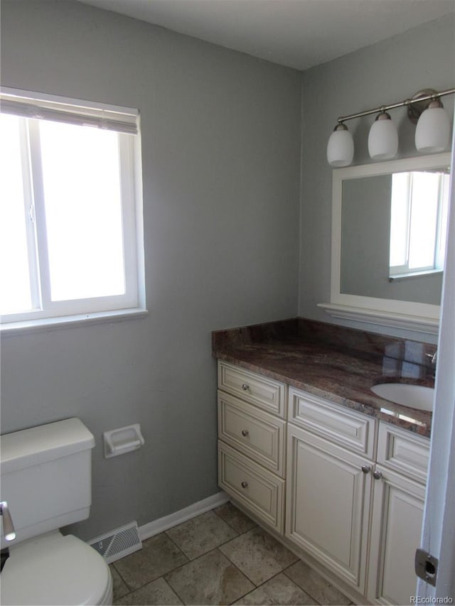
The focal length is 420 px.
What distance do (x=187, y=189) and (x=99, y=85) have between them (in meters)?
0.56

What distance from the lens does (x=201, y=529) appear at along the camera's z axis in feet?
6.97

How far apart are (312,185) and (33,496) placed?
1.98 metres

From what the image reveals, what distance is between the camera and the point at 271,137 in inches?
88.7

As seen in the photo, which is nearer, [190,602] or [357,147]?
[190,602]

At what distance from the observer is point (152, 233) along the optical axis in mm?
1927

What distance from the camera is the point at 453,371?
0.58 m

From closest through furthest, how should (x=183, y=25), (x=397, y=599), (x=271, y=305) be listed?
(x=397, y=599) → (x=183, y=25) → (x=271, y=305)

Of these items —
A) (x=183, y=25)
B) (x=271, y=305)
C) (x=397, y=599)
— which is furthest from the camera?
(x=271, y=305)

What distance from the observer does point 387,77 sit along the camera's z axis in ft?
6.31

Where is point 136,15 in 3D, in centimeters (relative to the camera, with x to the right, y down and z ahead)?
(-38, -118, 173)

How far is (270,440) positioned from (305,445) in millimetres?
211

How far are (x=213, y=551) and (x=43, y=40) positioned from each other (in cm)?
228

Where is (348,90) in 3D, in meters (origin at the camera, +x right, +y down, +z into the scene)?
(0.60, -1.06, 2.10)

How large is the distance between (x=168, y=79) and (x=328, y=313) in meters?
1.41

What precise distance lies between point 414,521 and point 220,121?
187cm

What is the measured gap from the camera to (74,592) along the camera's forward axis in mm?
1298

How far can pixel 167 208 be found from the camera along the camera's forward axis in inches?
77.0

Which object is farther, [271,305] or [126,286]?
[271,305]

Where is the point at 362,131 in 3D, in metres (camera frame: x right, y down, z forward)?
(0.66, -0.84, 2.06)

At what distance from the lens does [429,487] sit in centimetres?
64

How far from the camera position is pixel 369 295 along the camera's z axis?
6.89ft

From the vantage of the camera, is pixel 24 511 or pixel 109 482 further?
pixel 109 482
